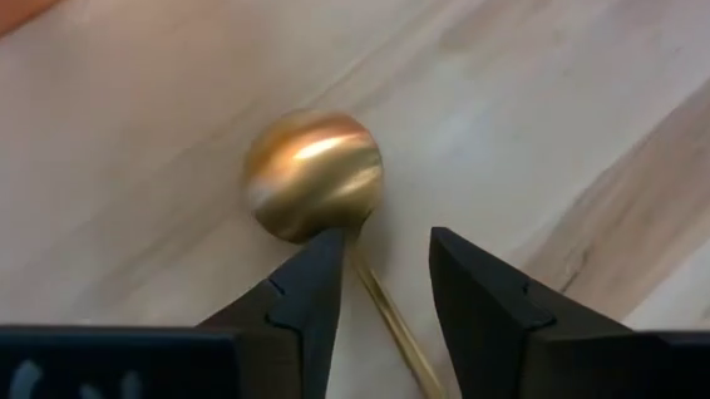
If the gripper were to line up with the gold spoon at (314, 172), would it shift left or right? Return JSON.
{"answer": "left"}

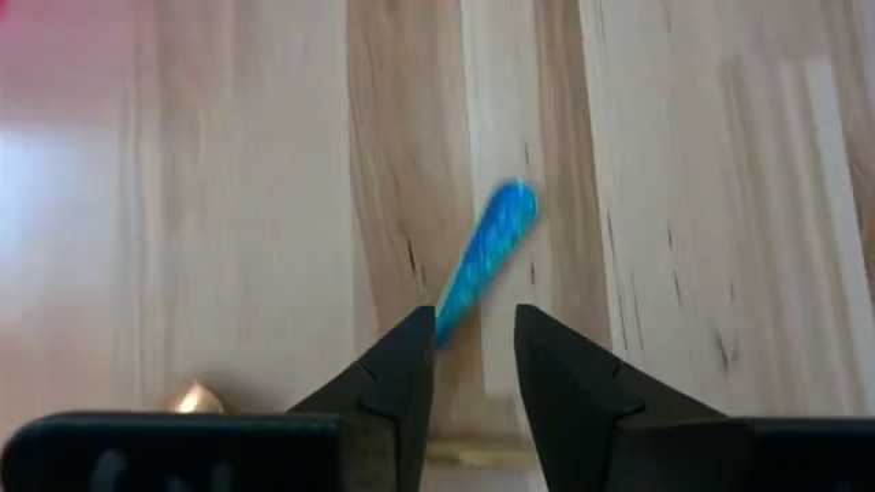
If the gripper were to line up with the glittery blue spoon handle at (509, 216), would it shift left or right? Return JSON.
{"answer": "right"}

